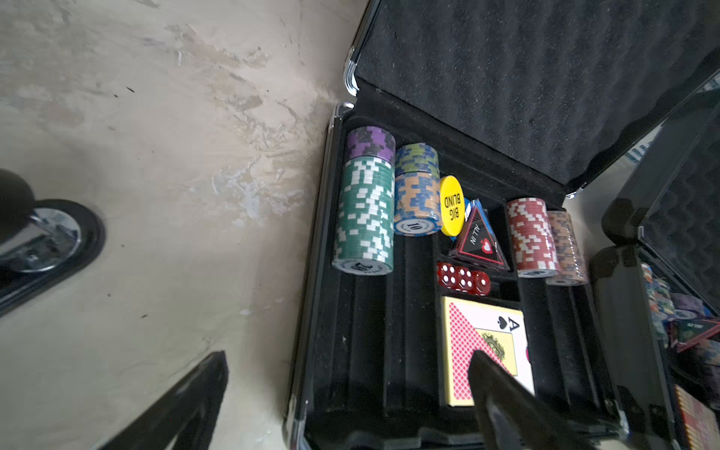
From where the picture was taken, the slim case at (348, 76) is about 7.5 inches away.
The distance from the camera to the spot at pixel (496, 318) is 8.0 inches.
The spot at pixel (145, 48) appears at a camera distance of 6.7 inches.
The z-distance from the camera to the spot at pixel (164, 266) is 5.4 inches.
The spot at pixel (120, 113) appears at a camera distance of 5.9 inches.
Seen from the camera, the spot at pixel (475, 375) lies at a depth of 3.4 inches.
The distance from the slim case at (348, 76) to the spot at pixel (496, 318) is 8.4 inches.
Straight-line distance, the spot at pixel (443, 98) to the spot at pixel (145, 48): 8.8 inches.
